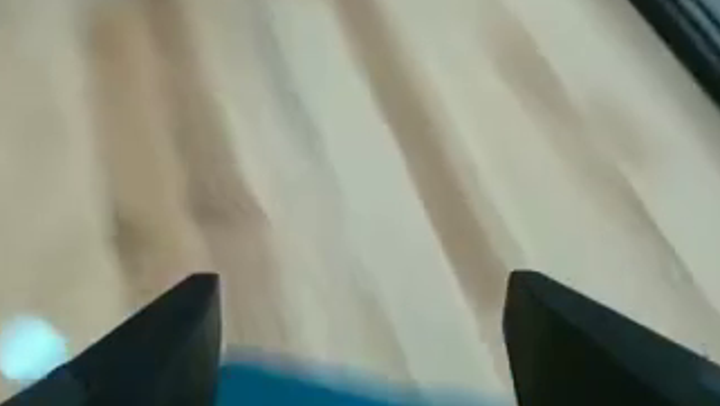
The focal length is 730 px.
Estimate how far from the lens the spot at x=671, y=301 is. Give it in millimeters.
437 mm
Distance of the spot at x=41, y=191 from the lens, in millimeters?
386 mm
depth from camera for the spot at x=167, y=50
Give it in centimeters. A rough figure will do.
47 cm
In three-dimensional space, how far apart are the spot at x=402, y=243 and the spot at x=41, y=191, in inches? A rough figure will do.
8 in
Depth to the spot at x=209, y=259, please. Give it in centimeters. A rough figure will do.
39 cm
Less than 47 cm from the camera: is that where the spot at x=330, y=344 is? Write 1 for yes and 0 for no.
1
